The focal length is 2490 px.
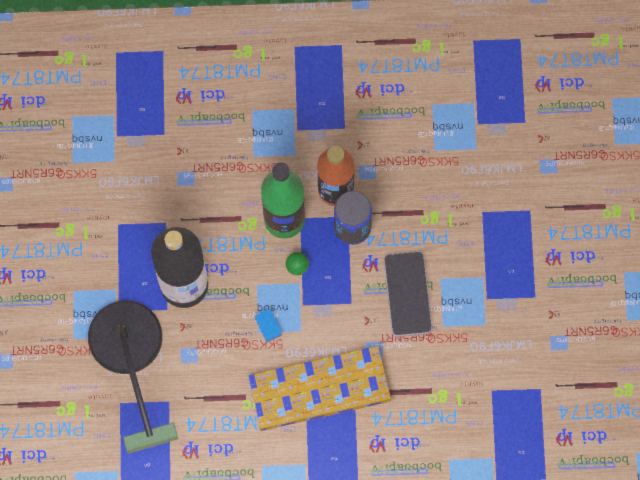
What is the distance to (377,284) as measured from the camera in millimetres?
4552

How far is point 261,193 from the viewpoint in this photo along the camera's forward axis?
440.5 cm

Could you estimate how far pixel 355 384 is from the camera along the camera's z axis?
4.47 metres

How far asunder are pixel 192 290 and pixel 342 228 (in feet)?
0.96

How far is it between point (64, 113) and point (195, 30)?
0.29 m

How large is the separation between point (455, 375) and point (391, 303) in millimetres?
175

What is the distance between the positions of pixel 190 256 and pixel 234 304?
26.6 centimetres

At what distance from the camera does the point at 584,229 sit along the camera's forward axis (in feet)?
15.02

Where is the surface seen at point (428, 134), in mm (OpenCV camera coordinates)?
(201, -196, 4628)

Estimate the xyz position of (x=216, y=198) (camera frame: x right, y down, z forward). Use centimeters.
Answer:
(-19.1, -7.7, 459.8)

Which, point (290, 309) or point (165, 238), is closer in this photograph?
point (165, 238)

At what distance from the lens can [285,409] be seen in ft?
14.64

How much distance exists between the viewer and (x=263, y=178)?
460.8cm

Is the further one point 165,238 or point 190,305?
point 190,305

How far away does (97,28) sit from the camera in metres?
4.69

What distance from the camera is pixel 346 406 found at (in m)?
4.46
